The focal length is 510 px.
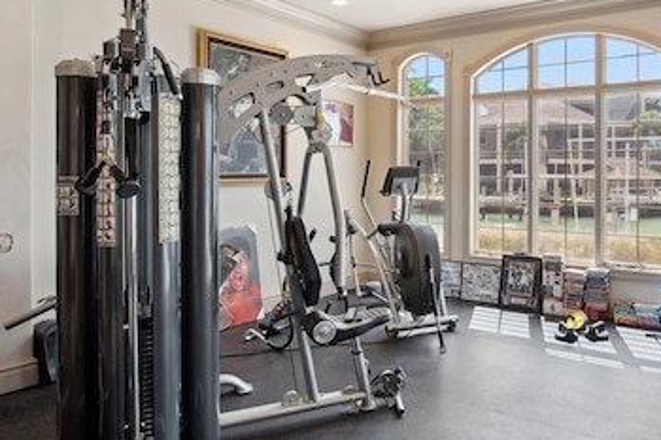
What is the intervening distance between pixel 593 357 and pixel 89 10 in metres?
4.58

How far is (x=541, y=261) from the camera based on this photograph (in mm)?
4880

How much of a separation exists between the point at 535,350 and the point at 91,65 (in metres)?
3.50

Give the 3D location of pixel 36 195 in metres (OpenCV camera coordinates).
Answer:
(-1.87, -0.18, 3.82)

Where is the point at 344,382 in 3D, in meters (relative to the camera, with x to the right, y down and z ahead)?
(0.14, 1.09, 3.58)

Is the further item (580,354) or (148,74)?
(580,354)

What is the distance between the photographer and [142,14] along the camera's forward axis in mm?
2147

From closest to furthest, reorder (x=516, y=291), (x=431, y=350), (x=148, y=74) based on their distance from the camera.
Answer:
(x=148, y=74)
(x=431, y=350)
(x=516, y=291)

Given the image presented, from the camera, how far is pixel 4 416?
3.41 m

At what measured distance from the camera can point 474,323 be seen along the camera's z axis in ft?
15.4

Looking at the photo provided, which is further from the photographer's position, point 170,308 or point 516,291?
point 516,291

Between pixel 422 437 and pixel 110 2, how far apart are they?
378 cm

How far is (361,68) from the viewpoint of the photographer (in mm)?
2853

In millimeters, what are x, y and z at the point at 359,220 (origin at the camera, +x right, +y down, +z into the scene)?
(420, -12, 6408)

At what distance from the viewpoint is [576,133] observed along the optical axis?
4824 mm

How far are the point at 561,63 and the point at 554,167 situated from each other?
3.61 ft

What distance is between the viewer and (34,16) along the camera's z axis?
3775 mm

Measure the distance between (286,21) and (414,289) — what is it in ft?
10.1

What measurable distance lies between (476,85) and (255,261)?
3055 millimetres

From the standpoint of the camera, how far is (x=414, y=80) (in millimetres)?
6084

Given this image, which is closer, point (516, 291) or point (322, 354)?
point (322, 354)

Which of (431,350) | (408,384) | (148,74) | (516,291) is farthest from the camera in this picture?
(516,291)

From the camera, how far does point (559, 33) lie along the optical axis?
4765 millimetres
